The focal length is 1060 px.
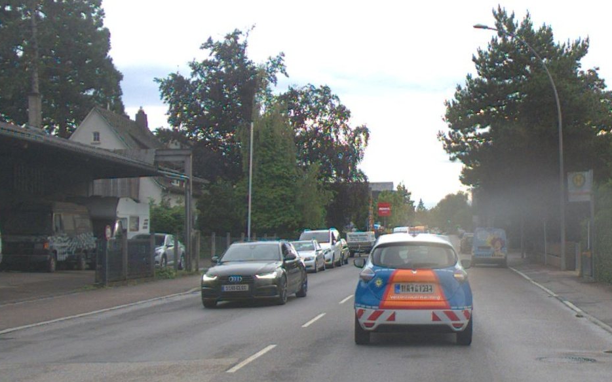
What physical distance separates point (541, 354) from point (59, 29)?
201 feet

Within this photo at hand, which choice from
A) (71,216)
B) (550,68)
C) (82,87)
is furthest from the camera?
(82,87)

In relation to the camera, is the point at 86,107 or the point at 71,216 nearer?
the point at 71,216

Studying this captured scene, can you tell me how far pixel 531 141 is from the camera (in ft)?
171

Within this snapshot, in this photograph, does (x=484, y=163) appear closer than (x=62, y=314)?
No

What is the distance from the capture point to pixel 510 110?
57419 millimetres

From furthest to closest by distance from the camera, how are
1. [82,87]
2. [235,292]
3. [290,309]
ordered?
1. [82,87]
2. [235,292]
3. [290,309]

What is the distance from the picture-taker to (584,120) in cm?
5164

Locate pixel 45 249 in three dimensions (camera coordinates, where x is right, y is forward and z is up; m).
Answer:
(-8.96, 38.16, -1.96)

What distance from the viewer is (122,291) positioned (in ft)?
98.3

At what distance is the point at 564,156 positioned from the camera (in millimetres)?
52675

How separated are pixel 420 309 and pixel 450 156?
4291 centimetres

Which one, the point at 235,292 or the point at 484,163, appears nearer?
the point at 235,292

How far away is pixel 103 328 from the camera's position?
19504 millimetres

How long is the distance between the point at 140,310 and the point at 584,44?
35.8m

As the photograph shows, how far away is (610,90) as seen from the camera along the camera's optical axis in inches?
2452

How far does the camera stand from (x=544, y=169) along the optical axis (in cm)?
5274

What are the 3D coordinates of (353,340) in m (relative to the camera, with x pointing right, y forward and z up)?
(0.68, 15.24, -2.06)

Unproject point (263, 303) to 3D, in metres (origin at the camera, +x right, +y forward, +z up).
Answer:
(-0.98, 24.58, -2.47)

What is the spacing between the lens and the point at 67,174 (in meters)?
47.1

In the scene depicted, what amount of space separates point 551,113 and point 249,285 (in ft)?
102

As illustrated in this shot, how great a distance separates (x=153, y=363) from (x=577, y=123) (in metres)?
42.1

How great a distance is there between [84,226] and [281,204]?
22.3 meters
